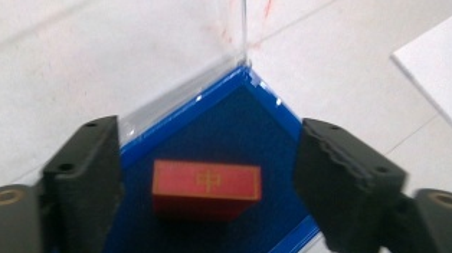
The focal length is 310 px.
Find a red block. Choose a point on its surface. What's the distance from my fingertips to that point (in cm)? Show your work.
Where the fingertips would meet: pixel (201, 156), depth ≈ 10.8 cm
Red block: pixel (205, 191), depth ≈ 9.2 cm
Ahead = object depth − fingertip depth = 9.2 − 10.8 = -1.6 cm
Right of the fingertips ≈ 0.1 cm
Down from the fingertips ≈ 1.1 cm
Distance = √(ahead² + right² + down²) = √((-1.6)² + 0.1² + 1.1²) = 1.9 cm
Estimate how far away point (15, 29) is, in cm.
17.2
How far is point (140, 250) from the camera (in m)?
0.127
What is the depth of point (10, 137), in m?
0.153
